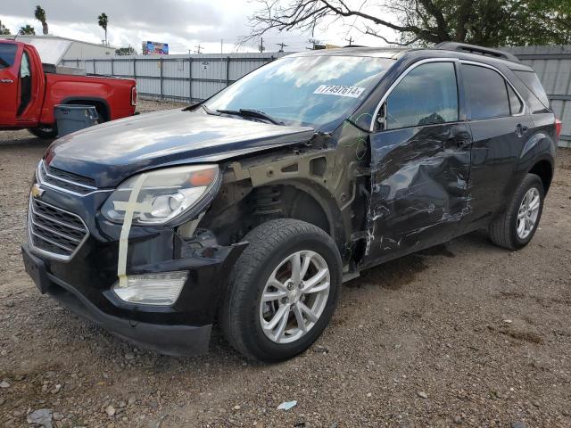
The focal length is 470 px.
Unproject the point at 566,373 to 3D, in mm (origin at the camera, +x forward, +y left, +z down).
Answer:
(2812, -1673, 947)

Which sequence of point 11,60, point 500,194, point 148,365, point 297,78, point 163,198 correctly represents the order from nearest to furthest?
1. point 163,198
2. point 148,365
3. point 297,78
4. point 500,194
5. point 11,60

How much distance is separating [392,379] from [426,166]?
4.92ft

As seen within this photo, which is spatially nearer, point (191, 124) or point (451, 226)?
point (191, 124)

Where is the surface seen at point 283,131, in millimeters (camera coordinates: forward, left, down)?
(2748, 13, -479)

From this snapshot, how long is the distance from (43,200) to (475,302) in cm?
309

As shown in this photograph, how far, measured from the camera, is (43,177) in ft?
8.73

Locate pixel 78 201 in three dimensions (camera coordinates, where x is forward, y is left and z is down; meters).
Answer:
(2.31, 1.01, -0.06)

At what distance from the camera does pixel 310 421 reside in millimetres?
2305

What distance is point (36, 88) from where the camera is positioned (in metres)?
8.90

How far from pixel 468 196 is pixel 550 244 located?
2015 millimetres

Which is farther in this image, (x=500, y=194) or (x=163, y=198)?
(x=500, y=194)

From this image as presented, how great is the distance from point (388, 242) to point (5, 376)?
241cm

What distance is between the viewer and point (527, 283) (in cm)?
411

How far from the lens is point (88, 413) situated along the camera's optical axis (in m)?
2.28

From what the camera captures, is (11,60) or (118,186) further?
(11,60)

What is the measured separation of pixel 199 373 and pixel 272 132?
4.66 feet

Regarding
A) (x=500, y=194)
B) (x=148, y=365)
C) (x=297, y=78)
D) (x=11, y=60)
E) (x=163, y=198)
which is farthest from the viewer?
(x=11, y=60)

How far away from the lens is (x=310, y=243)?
8.70 feet

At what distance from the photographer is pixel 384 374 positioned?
2.69 m

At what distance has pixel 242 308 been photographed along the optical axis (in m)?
2.40

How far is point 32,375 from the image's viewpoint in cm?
252

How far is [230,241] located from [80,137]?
1143mm
